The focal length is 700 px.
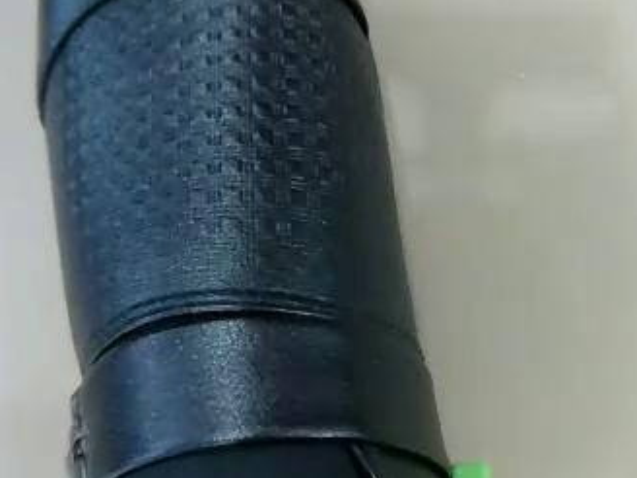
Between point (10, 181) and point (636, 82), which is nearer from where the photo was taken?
point (636, 82)

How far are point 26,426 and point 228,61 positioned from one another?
0.149 metres

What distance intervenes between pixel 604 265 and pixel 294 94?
10.3cm

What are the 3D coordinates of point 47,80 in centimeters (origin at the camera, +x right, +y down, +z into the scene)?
(-6.4, -3.7, 15.5)

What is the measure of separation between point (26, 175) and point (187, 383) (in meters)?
0.118

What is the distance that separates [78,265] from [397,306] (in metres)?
0.064

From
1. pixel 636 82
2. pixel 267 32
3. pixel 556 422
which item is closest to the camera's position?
pixel 267 32

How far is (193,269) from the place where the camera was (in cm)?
12.3

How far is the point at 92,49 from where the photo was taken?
14.3 cm

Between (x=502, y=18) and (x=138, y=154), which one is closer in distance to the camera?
(x=138, y=154)

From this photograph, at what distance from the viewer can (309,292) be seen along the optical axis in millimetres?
120

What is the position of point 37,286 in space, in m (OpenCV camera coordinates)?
(-0.087, 0.013, 0.206)

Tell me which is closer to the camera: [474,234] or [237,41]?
[237,41]

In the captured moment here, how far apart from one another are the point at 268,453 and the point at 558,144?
0.118 metres

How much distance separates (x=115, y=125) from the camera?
13.7 cm

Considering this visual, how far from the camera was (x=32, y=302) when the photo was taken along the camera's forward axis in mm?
207

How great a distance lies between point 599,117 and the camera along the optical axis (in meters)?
0.176

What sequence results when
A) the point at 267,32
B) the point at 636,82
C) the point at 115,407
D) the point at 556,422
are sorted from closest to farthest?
the point at 115,407
the point at 267,32
the point at 636,82
the point at 556,422

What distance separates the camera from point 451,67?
0.179m

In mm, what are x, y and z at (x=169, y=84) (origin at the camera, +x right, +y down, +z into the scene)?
(-29, -30, 134)

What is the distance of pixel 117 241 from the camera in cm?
13.1

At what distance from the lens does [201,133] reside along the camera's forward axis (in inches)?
5.15
